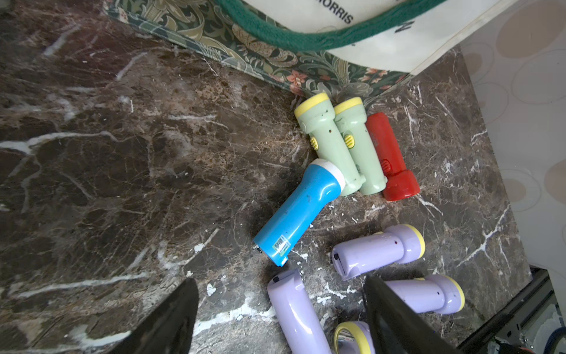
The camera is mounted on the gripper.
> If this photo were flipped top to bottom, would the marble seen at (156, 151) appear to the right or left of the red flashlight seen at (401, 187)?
left
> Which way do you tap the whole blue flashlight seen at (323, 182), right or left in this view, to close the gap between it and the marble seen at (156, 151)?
left
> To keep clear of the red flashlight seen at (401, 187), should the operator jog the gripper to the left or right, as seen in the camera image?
left
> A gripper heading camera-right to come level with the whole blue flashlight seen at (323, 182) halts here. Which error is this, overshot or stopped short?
stopped short
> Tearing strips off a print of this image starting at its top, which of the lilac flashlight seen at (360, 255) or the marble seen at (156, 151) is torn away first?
the marble
